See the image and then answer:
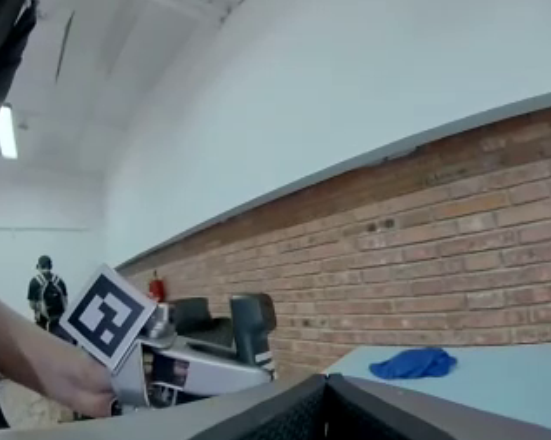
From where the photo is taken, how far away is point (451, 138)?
2.264 ft

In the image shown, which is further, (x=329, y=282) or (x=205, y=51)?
(x=205, y=51)

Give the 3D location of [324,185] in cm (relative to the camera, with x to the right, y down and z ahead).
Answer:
(19.1, -14.1, 103.8)

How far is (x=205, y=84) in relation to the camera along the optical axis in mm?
1497

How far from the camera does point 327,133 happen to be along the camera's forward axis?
868 millimetres

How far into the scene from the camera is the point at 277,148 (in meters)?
1.038

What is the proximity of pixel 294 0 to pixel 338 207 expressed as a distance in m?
0.982

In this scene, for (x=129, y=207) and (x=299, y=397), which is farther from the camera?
(x=129, y=207)

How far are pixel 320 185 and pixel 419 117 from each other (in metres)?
0.483

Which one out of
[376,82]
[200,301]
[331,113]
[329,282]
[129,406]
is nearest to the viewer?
[129,406]

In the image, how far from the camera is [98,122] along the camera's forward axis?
8.064 ft

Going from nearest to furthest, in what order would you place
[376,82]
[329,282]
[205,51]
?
[376,82] < [329,282] < [205,51]

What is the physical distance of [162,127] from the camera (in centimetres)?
192.5

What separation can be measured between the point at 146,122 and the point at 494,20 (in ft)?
8.046

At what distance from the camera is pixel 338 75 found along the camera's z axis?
2.777 ft

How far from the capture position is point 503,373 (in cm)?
40.4

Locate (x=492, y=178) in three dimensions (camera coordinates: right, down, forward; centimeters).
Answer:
(61.6, -13.5, 59.7)

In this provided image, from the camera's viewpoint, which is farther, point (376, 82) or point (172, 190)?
point (172, 190)

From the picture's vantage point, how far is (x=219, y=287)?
156.5 centimetres

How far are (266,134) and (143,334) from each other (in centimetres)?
98.8

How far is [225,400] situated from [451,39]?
914 millimetres

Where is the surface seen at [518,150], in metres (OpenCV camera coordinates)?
(0.673, -0.217, 0.541)

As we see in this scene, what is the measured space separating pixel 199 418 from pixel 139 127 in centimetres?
275.4
